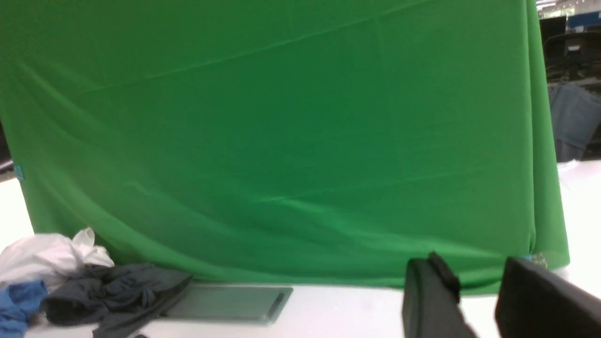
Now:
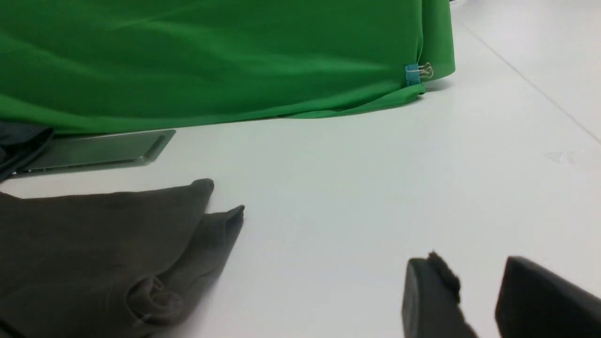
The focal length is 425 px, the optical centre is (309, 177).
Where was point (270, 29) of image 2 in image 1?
[387, 212]
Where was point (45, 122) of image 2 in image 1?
[187, 269]
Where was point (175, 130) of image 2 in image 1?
[293, 288]
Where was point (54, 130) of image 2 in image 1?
[193, 277]
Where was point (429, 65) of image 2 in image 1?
[542, 256]
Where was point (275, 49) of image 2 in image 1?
[390, 229]
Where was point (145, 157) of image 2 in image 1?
[268, 317]
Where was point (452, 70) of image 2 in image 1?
[567, 263]
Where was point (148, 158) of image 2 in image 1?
[269, 318]
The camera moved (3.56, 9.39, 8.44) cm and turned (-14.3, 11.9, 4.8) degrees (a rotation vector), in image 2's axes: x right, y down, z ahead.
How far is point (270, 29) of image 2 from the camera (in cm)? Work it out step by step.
In image 1: (387, 212)
Lens distortion: small
Corrected for the turn = (387, 212) rotated by (14.3, -11.9, -4.8) degrees = (296, 102)
Disparity in y = 102 - 29 = 73 px
Pixels from centre = 102 - 177 = -75 px
Depth = (focal length * move down - pixels from centre * move ahead) / disparity = (425 * 9.39 - (-75) * 8.44) / 73 = (3990.75 - (-633)) / 73 = 4623.75 / 73 = 63.3 cm
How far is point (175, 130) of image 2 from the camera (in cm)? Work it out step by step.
In image 1: (293, 288)
Lens distortion: small
Corrected for the turn = (293, 288) rotated by (14.3, -11.9, -4.8) degrees = (209, 185)
Disparity in y = 185 - 130 = 55 px
Pixels from centre = 185 - 177 = 8 px
Depth = (focal length * move down - pixels from centre * move ahead) / disparity = (425 * 9.39 - 8 * 8.44) / 55 = (3990.75 - 67.52) / 55 = 3923.23 / 55 = 71.3 cm
